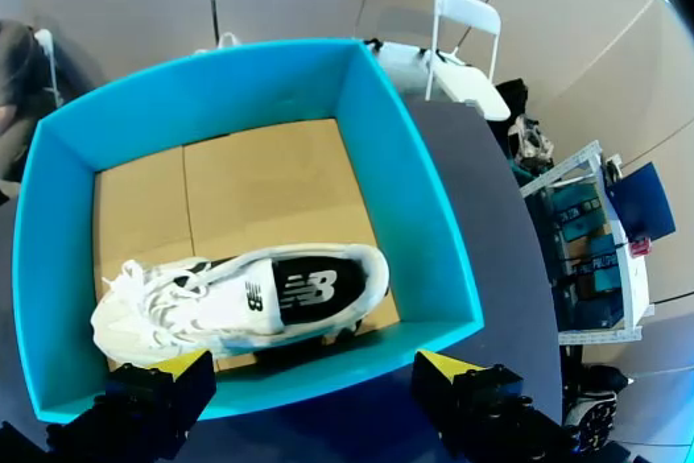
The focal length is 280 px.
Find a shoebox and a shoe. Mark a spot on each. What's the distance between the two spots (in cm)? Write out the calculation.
Shoebox: at (259, 180), depth ≈ 32.2 cm
Shoe: at (273, 297), depth ≈ 18.7 cm
Gap in the image plane ≈ 12.4 cm
Depth gap = 32.2 − 18.7 = 13.5 cm
Straight-line distance = √(gap in the image plane² + depth gap²) = √(12.4² + 13.5²) = 18.3 cm
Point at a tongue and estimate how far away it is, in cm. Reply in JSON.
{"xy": [240, 304], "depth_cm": 19.0}
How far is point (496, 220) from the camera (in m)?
0.370
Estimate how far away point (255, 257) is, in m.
0.198
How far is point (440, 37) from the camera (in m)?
1.378
